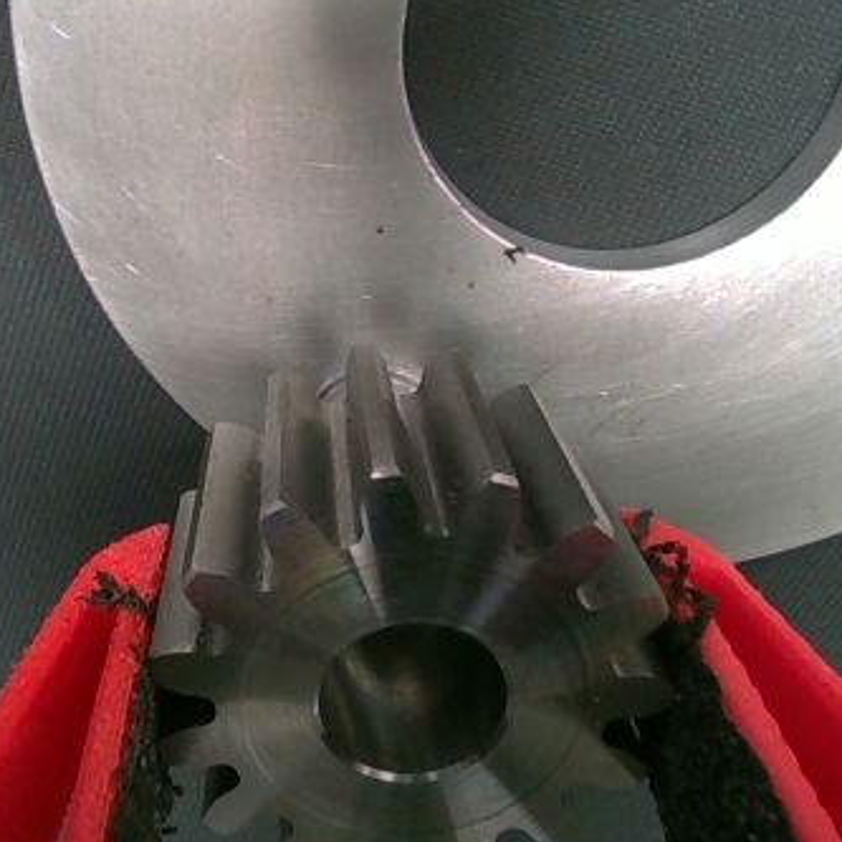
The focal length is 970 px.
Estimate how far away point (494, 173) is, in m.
0.115
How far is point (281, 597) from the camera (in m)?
0.075
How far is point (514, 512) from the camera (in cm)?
7.3
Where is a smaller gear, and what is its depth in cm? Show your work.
Pixel: (398, 656)
Opposite edges: (160, 599), (647, 634)
Size in pixels = sqrt((647 - 160)^2 + (634 - 599)^2) = 488 px
Real size: about 3.9 cm
Distance = focal length * real size / size in pixels = 970 * 3.9 / 488 = 7.8 cm
